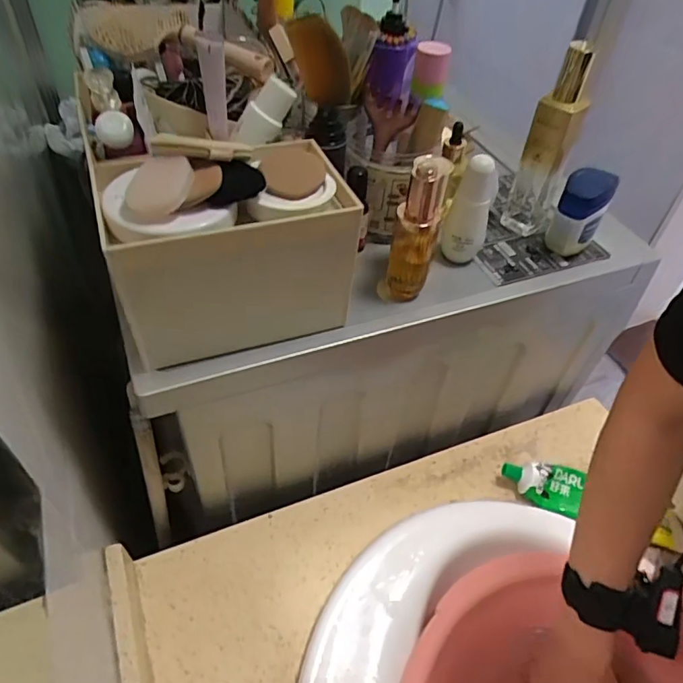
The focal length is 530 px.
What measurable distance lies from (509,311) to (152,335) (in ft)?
1.11

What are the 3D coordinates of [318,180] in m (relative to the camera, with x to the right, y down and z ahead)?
(-0.019, -0.133, 0.435)

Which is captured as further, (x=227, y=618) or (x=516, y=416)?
(x=516, y=416)

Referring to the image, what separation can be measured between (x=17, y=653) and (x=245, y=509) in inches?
9.37

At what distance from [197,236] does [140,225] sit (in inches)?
1.55

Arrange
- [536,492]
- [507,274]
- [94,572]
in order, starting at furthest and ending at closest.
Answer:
1. [536,492]
2. [507,274]
3. [94,572]

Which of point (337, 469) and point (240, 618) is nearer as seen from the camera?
point (240, 618)

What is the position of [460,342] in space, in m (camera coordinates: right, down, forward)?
(0.122, 0.001, 0.542)

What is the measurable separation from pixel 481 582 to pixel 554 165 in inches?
16.77

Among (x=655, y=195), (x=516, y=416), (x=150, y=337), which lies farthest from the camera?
(x=655, y=195)

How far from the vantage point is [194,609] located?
510 millimetres

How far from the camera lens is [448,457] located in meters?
0.65

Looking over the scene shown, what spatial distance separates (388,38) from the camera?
2.082 ft

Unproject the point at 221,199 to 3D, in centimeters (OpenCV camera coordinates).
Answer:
(-8.4, -9.9, 36.8)

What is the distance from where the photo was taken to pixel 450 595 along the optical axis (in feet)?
1.70

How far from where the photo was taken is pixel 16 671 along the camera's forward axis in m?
0.46

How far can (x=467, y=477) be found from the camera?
626mm

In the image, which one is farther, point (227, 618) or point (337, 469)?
point (337, 469)

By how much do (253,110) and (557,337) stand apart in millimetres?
407

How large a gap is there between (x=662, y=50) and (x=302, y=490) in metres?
1.29

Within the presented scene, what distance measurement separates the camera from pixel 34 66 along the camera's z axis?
1130 millimetres

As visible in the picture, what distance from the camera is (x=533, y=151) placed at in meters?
0.53

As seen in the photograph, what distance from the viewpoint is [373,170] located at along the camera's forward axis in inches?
20.03
